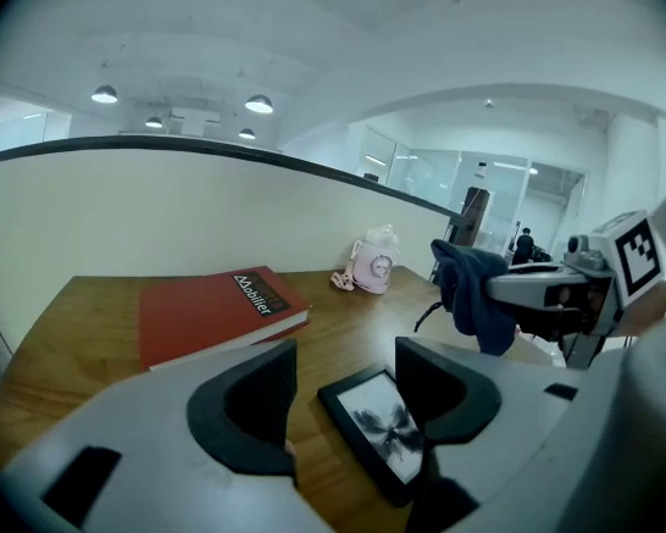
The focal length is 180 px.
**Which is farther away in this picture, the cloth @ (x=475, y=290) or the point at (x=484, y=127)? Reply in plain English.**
My answer is the point at (x=484, y=127).

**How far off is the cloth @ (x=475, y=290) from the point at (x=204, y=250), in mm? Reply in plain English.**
That's roughly 459 millimeters.

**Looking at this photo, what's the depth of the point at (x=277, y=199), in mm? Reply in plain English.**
I'd estimate 381 millimeters.

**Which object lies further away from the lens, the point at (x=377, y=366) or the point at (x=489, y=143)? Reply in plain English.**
Probably the point at (x=489, y=143).

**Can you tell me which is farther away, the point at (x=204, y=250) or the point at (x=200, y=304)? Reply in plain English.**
The point at (x=204, y=250) lies farther out.

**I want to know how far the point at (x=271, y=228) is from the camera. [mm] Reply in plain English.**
The camera is 403 millimeters from the point at (x=271, y=228).

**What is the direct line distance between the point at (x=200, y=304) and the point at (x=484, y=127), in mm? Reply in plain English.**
It comes to 4082 millimeters.

